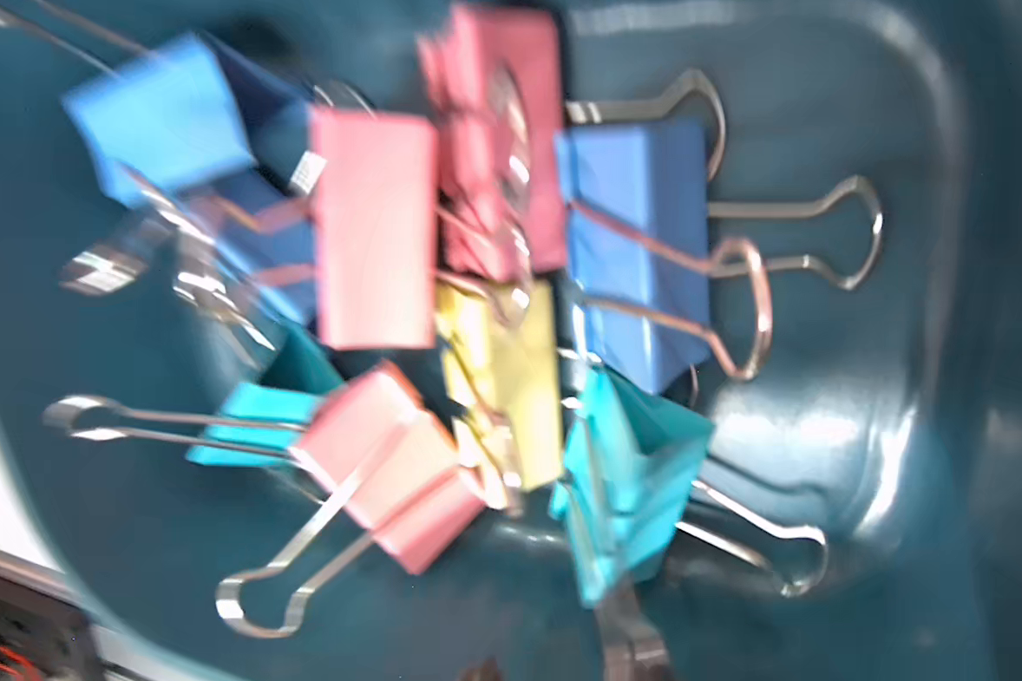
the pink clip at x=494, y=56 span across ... 1.1 inches.
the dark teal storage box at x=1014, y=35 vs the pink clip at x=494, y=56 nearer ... The dark teal storage box.
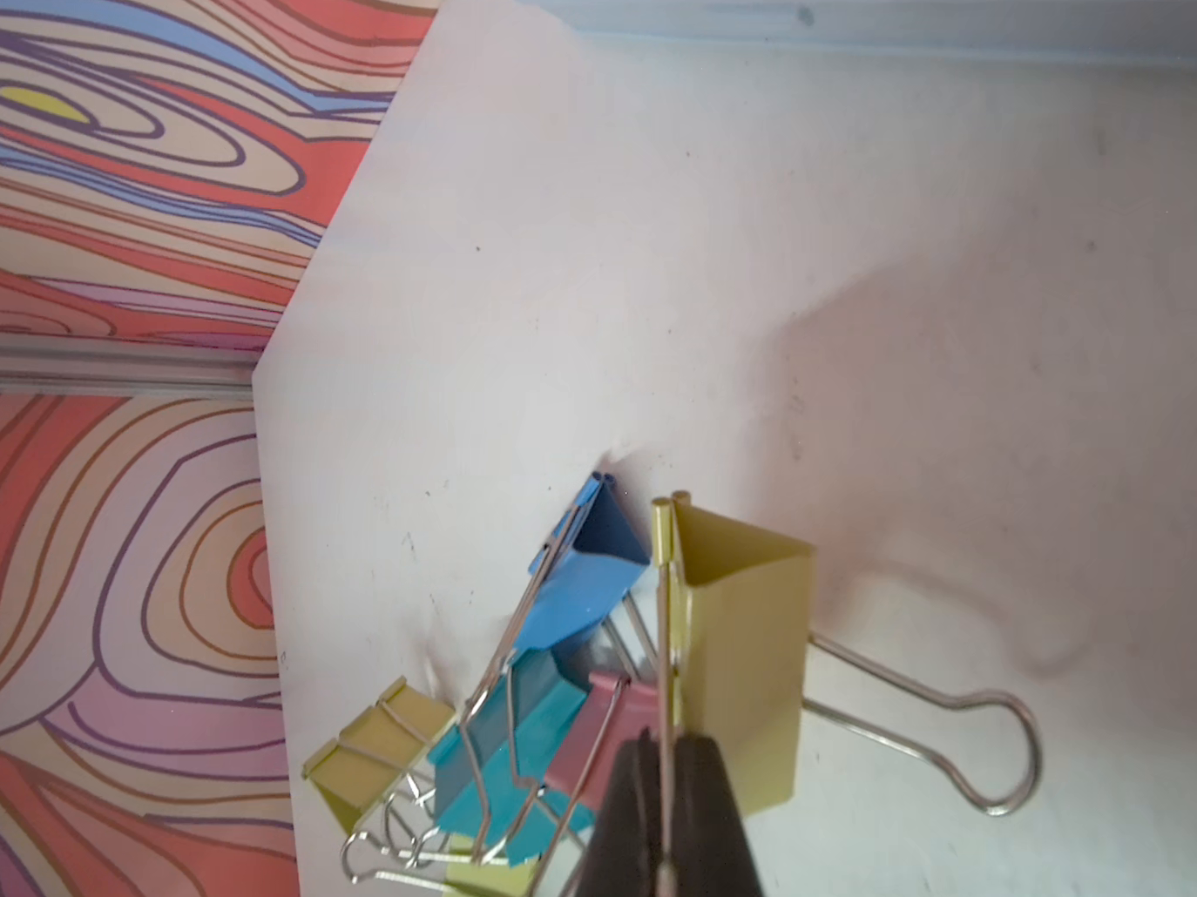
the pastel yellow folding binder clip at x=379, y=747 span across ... 1.2 inches.
